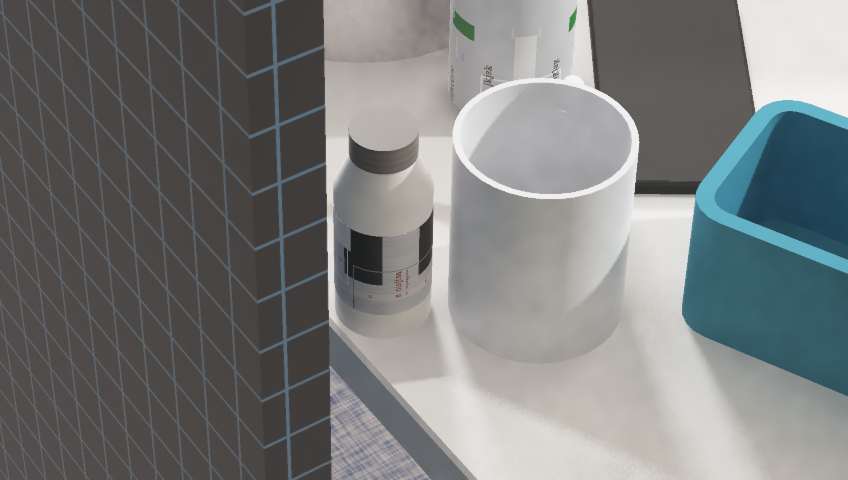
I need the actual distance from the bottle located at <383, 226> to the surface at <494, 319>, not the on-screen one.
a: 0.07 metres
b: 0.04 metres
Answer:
a: 0.07 metres
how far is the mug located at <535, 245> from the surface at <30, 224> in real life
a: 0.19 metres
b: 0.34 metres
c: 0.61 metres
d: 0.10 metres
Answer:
b: 0.34 metres
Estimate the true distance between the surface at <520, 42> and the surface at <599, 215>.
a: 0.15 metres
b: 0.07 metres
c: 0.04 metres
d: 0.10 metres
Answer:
a: 0.15 metres
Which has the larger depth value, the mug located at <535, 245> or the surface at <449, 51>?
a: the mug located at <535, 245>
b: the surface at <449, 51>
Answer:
b: the surface at <449, 51>
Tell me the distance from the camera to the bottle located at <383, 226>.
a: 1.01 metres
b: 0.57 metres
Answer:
a: 1.01 metres
